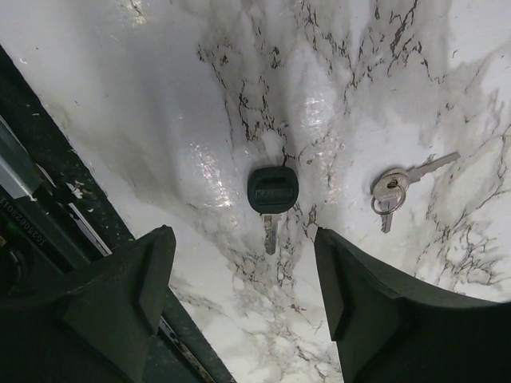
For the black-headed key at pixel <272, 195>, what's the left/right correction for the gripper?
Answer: right by 14 millimetres
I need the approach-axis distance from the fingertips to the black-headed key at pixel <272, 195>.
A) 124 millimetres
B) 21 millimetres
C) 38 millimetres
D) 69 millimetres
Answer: B
